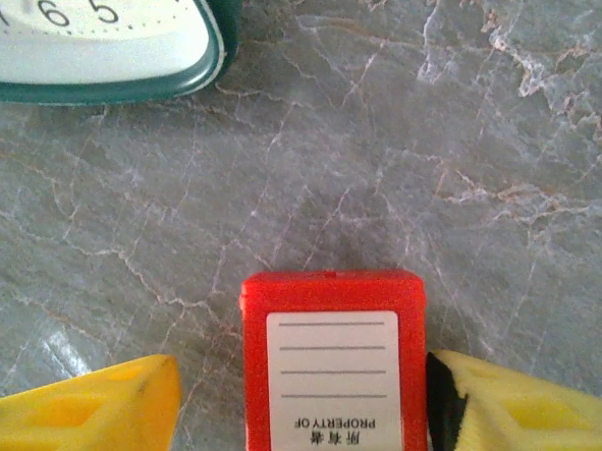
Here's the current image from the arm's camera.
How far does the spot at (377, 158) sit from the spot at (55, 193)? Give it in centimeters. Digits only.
8.7
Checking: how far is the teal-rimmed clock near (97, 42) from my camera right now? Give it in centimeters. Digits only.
8.2
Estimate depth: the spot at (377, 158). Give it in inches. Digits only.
4.0
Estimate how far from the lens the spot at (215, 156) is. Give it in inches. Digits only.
4.1
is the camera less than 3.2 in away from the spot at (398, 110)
no
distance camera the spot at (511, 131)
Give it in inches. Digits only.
3.9
